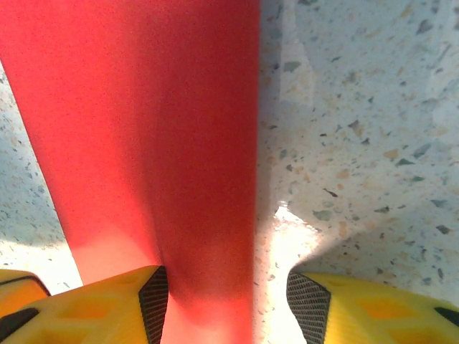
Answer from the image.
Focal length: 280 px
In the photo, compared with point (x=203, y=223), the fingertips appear lower.
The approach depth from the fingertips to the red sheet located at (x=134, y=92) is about 1 cm.
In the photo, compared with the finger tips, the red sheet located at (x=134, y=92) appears higher.
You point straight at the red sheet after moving 3 cm left and 6 cm up.
